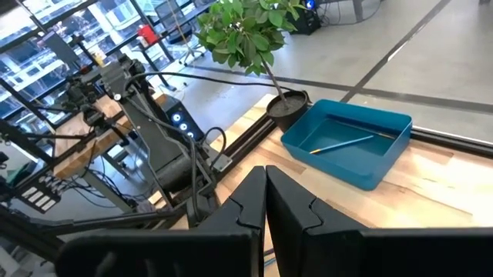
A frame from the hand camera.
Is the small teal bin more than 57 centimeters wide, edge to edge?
no
